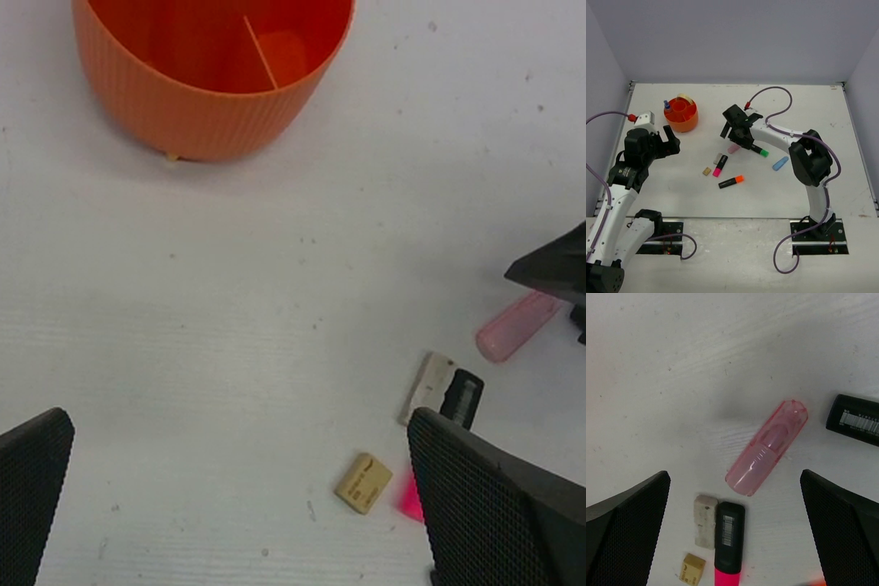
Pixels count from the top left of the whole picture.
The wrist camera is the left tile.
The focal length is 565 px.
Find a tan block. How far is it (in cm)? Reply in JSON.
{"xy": [362, 481], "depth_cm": 35.0}
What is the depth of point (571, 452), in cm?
40.7
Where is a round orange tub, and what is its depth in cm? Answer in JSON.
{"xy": [213, 74], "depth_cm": 32.2}
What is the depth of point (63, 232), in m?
0.336
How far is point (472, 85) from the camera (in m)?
0.434
